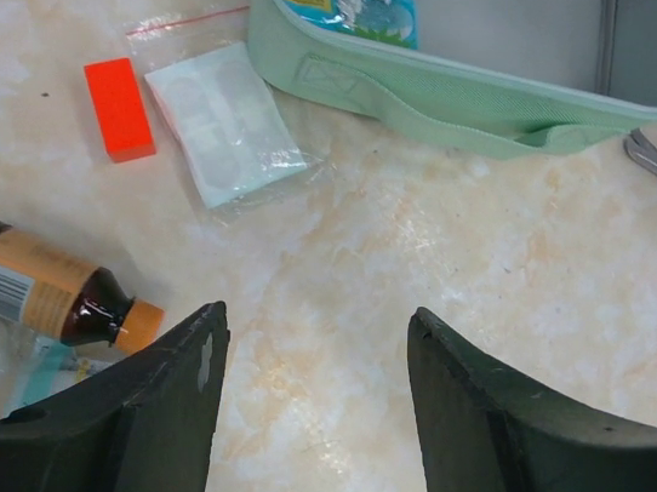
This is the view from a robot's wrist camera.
To reach the orange-red block at (124,125) in this image, which way should the brown bottle go vertically? Answer in JSON.
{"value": "up"}
Can you tell me if the brown bottle is right or left of the orange cap at (142,322) in this shot? Answer in JSON.
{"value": "left"}
If we drive the gripper forward 10 cm, do the fingertips go past the point where they'd be even with the orange cap at (142,322)? Answer in JSON.
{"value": true}
